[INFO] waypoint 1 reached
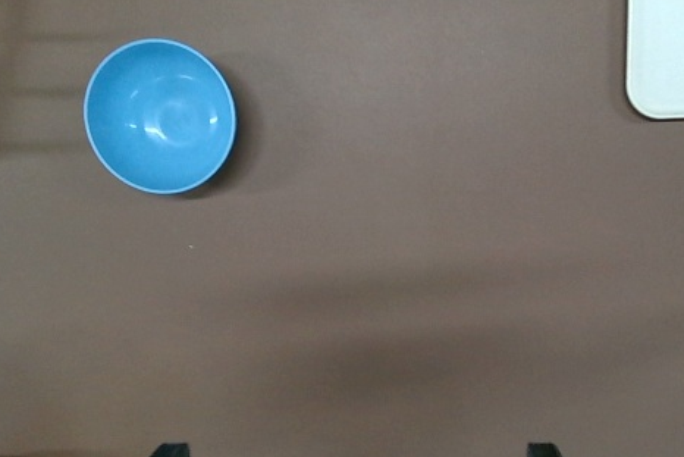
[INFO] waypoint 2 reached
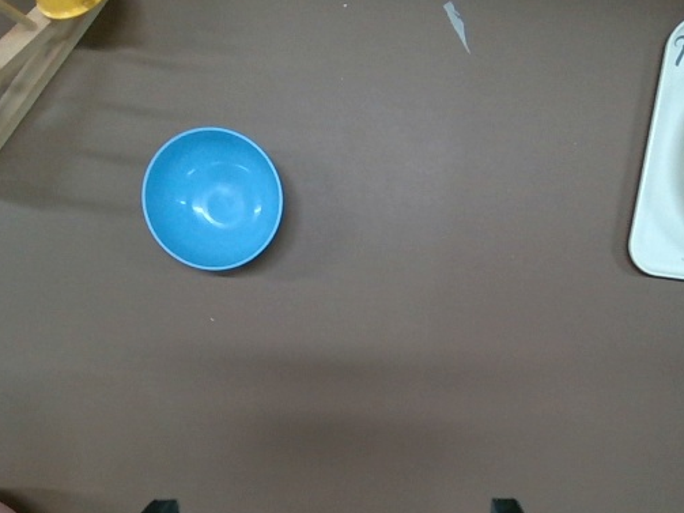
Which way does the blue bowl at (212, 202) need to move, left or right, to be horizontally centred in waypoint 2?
Right.
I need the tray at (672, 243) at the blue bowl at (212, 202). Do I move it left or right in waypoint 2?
Left.
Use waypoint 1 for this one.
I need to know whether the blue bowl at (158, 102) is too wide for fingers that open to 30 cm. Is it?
No.
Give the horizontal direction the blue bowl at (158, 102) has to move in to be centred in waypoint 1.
Right.
